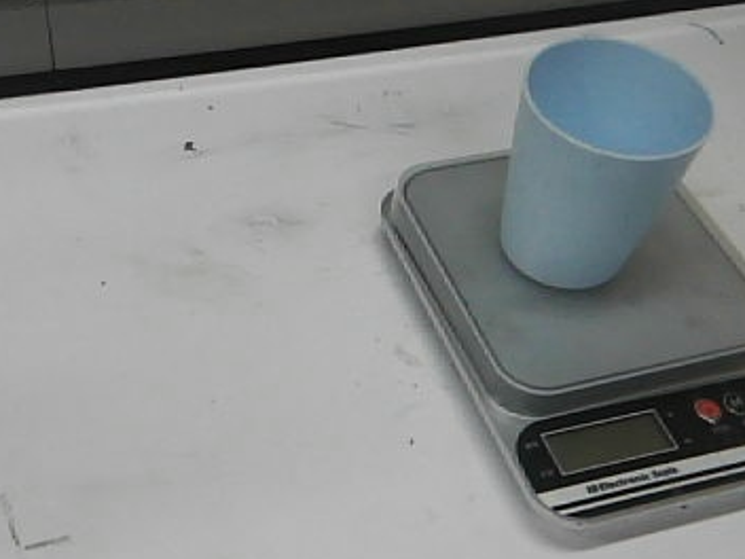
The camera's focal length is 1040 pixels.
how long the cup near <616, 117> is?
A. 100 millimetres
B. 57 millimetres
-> A. 100 millimetres
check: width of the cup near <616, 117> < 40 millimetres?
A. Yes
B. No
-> B. No
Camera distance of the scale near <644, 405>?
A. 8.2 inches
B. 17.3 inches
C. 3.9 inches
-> B. 17.3 inches
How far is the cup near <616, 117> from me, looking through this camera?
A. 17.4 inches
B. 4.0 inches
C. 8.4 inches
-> A. 17.4 inches
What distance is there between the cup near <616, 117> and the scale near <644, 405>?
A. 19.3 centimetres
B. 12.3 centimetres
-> B. 12.3 centimetres
